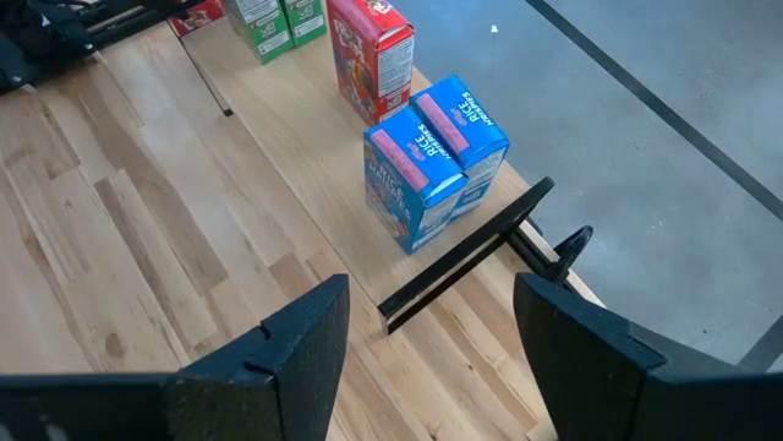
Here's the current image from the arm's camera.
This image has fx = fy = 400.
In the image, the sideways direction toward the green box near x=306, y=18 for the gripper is left.
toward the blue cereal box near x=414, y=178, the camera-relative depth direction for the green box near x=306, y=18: closer
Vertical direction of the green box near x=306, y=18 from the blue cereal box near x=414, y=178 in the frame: up
